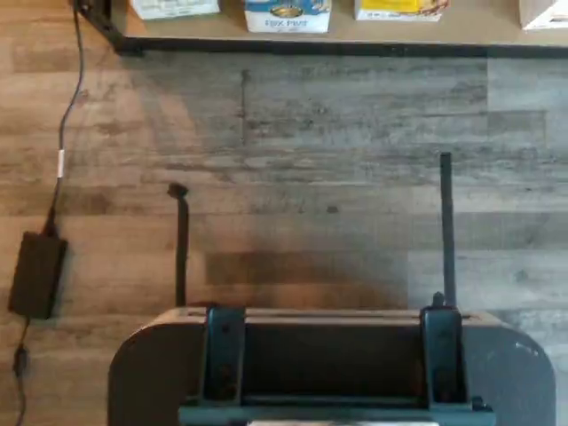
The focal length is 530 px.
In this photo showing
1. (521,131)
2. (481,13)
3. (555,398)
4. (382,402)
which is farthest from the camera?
(521,131)

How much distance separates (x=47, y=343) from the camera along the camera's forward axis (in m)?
0.943

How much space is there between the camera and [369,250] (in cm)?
92.8

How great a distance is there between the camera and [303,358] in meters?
0.612

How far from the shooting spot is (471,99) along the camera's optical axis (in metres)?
0.924

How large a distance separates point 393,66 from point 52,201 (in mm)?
638

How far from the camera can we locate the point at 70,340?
942 millimetres

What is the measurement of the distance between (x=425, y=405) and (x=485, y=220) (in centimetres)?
45.6

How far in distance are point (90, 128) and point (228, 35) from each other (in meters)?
0.296

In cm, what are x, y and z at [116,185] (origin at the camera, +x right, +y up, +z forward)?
(-30.6, 6.6, 93.9)

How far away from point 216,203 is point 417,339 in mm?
458

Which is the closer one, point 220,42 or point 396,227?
point 220,42

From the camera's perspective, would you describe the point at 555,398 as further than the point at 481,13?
No

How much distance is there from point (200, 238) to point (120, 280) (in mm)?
158

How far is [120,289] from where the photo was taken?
0.940 meters

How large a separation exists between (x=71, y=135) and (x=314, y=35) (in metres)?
0.454

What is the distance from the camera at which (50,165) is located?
3.090ft

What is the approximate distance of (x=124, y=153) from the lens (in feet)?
3.078

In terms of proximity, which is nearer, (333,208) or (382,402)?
(382,402)

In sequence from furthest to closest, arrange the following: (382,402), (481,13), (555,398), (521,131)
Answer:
(521,131) → (481,13) → (555,398) → (382,402)

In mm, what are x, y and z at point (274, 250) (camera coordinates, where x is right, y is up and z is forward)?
(-30, -49, 932)

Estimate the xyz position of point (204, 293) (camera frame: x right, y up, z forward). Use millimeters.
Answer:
(-152, -123, 935)

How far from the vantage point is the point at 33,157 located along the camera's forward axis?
942 millimetres
